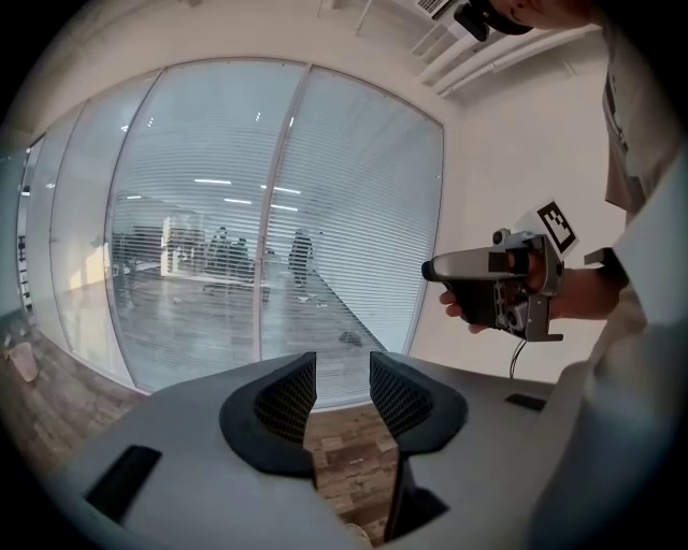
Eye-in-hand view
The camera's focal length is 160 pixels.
Question: between the point at x=231, y=309 and the point at x=455, y=215 which is further from camera
Reply in plain English.
Answer: Ranking the point at x=231, y=309 and the point at x=455, y=215 by depth, the farther comes out as the point at x=455, y=215.

Question: between the point at x=386, y=246 and the point at x=328, y=170 which is further from camera
Reply in plain English.
Answer: Ranking the point at x=386, y=246 and the point at x=328, y=170 by depth, the farther comes out as the point at x=386, y=246.

Question: At what distance from the camera does the point at x=360, y=132 appear? I need it in cm. Reply in plain English.
Answer: The point at x=360, y=132 lies at roughly 80.5 centimetres from the camera.

Question: How far does the camera sit from the point at x=311, y=141? I need it in cm. Reply in plain English.
Answer: The range from the camera to the point at x=311, y=141 is 73.5 centimetres.

Question: How far is the point at x=340, y=138 from where the picture was taken? I need it in cm. Reply in plain English.
Answer: The point at x=340, y=138 has a depth from the camera of 77.8 centimetres.

